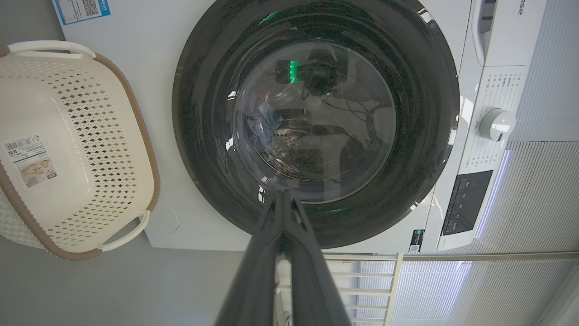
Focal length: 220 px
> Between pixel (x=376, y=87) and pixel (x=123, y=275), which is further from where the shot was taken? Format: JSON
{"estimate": "pixel (x=123, y=275)"}
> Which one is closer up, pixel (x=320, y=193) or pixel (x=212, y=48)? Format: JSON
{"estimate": "pixel (x=212, y=48)"}
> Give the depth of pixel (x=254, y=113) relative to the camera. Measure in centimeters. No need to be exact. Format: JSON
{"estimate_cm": 42}
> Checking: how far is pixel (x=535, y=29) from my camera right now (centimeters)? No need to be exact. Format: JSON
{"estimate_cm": 32}
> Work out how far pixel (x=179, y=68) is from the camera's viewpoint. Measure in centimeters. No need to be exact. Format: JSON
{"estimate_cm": 35}
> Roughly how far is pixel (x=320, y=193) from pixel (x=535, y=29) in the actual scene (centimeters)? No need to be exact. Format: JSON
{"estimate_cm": 44}
